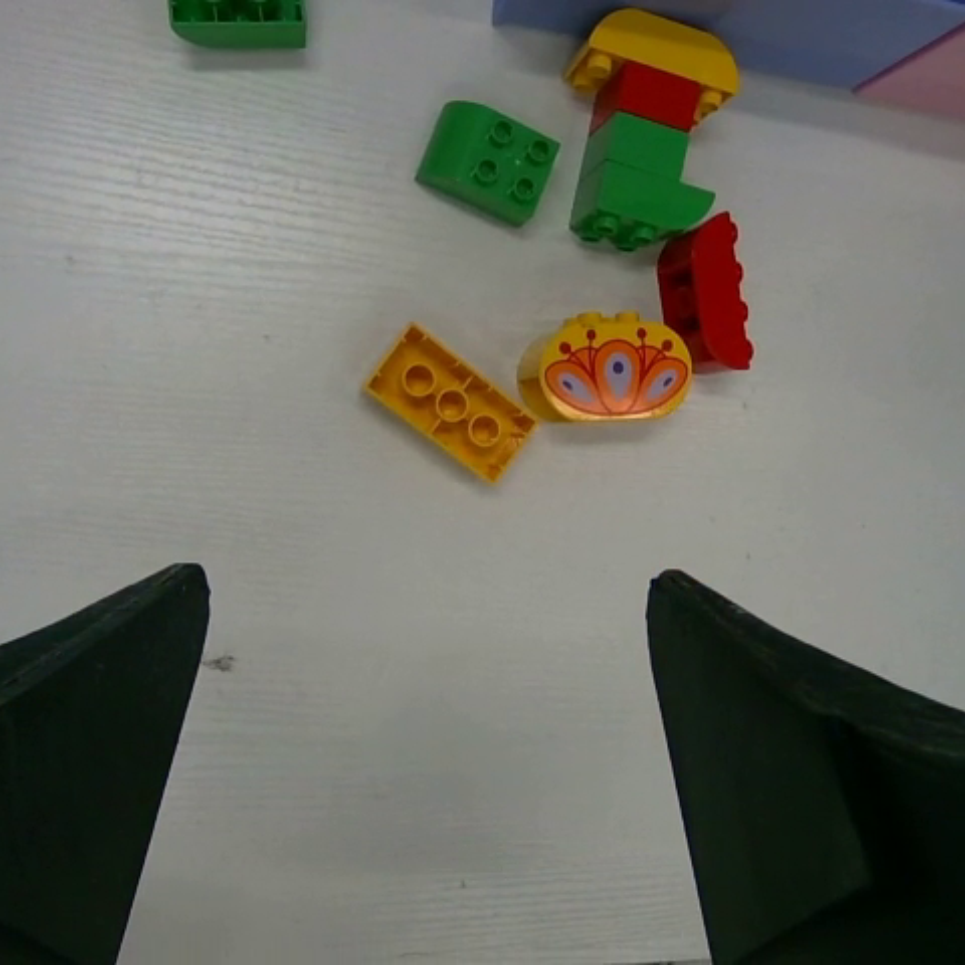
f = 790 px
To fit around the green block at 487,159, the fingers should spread 4.7 cm.
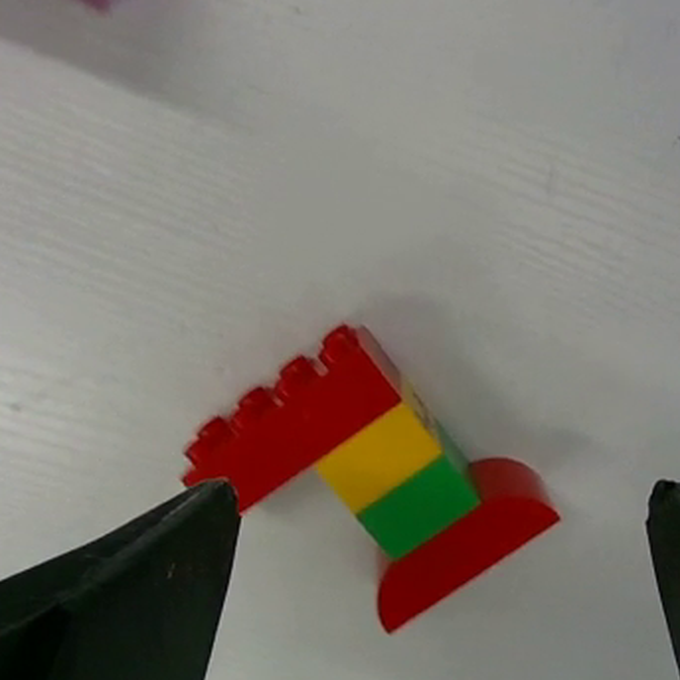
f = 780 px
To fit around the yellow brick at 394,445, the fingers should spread 1.9 cm.
